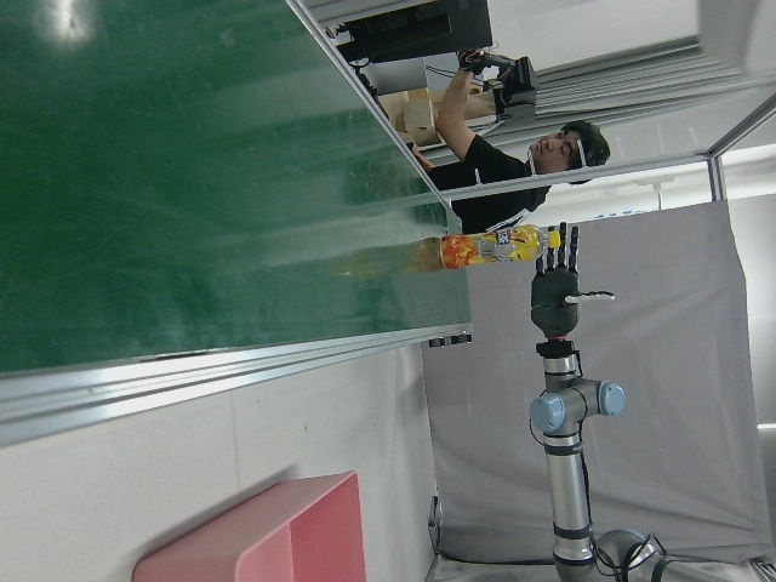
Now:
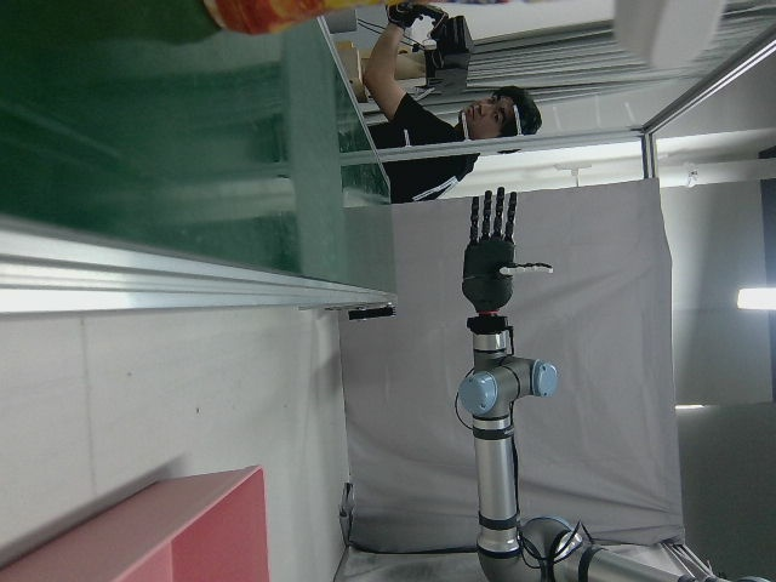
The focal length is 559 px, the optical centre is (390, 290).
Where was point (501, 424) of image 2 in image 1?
[570, 441]
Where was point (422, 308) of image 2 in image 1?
[498, 333]
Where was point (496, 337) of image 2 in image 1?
[565, 361]
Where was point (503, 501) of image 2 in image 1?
[576, 512]
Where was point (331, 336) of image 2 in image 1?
[415, 361]
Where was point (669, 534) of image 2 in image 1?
[758, 552]
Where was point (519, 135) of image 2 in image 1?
[585, 167]
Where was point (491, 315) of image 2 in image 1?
[559, 340]
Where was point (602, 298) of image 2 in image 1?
[674, 319]
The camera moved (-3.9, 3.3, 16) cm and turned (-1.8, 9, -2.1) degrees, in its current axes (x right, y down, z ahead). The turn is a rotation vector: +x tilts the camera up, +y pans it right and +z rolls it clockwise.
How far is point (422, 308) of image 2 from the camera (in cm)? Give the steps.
Match in image 1: (498, 333)
Lens distortion: small
Without the rotation = (498, 333) rotated by (1.8, -9, 2.1) degrees = (407, 317)
Shift in x = 407 - 422 = -15 px
Pixels from centre = 407 - 390 = 17 px
Depth = (focal length × move right - pixels from centre × move ahead) / shift = (559 × (-3.9) - 17 × 16) / (-15) = (-2180.1 - 272) / (-15) = -2452.1 / (-15) = 163.5 cm
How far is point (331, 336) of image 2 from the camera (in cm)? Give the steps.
Match in image 1: (415, 361)
Lens distortion: small
Without the rotation = (415, 361) rotated by (1.8, -9, 2.1) degrees = (325, 343)
Shift in y = 343 - 336 = 7 px, too small to triangulate
Estimated depth ≈ 157.1 cm
